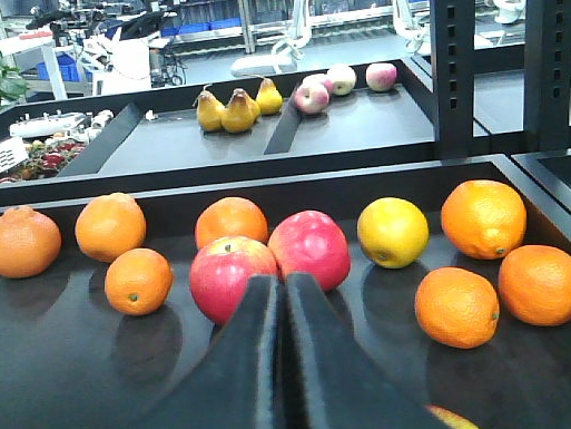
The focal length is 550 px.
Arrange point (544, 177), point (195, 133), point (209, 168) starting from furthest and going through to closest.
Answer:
1. point (195, 133)
2. point (209, 168)
3. point (544, 177)

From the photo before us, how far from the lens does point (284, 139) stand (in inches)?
44.09

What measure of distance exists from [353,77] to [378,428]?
4.600ft

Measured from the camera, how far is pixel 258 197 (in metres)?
0.80

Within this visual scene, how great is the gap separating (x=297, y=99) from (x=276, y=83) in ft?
0.64

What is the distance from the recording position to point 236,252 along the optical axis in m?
0.59

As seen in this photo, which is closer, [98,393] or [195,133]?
[98,393]

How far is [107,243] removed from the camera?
74.0 cm

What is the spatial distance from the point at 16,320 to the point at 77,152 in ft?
2.06

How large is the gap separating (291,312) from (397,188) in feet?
2.30

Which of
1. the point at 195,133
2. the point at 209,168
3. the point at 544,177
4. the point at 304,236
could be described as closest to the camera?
the point at 304,236

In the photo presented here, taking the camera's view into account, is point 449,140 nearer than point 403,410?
No

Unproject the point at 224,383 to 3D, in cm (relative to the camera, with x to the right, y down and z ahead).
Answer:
(-0.8, 2.3, 7.8)

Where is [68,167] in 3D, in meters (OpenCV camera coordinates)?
(-0.421, -0.091, 1.077)

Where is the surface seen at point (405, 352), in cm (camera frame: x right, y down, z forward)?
(11.3, 13.0, 53.8)

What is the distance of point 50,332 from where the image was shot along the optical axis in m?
0.65

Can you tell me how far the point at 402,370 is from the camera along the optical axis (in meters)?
0.52

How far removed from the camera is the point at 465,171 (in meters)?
0.76

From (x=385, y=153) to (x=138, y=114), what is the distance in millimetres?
867

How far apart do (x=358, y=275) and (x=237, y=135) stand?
0.67 meters

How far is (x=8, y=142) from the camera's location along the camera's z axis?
125.2 cm

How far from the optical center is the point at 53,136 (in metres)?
1.32

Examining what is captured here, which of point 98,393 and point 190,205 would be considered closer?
point 98,393
